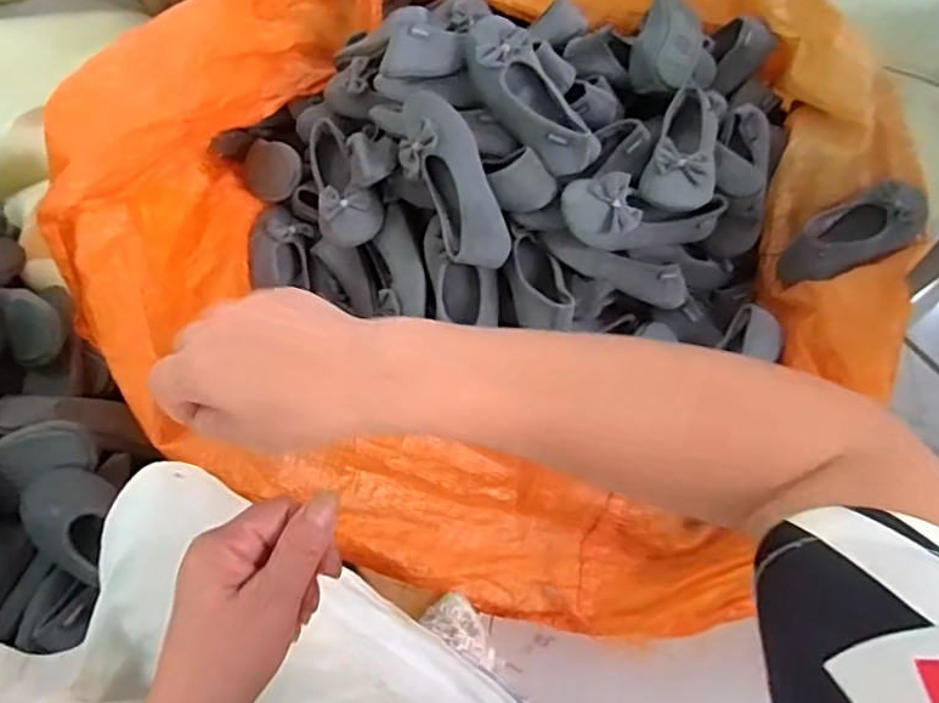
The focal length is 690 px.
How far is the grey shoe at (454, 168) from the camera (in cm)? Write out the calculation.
Opposite edges: (415, 91), (485, 269)
True size across the view ≈ 25.5 cm
Size in the image = √((485 - 415)² + (269 - 91)²) = 191 px
Depth = focal length × true size / size in the image = 690 × 25.5 / 191 = 92.1 cm
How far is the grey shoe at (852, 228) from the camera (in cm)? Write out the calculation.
Opposite edges: (777, 274), (927, 198)
True size across the view ≈ 24.4 cm
Size in the image = √((927 - 777)² + (274 - 198)²) = 168 px
Depth = focal length × true size / size in the image = 690 × 24.4 / 168 = 100.2 cm
